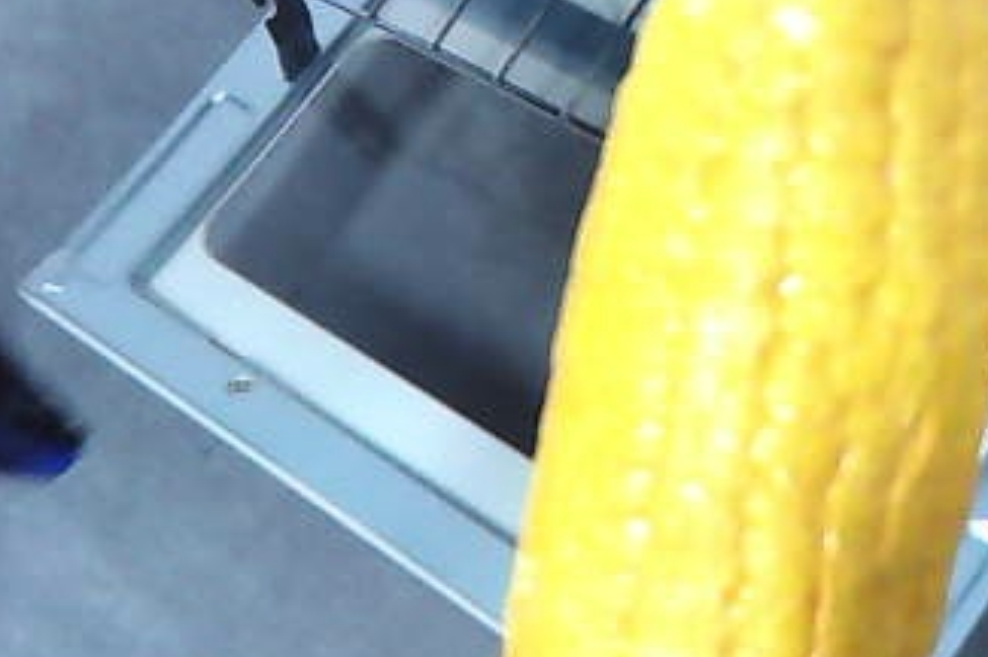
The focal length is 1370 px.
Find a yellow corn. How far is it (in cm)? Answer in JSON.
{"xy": [767, 436], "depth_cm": 10.7}
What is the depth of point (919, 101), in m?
0.11
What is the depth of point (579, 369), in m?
0.11
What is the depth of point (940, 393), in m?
0.11
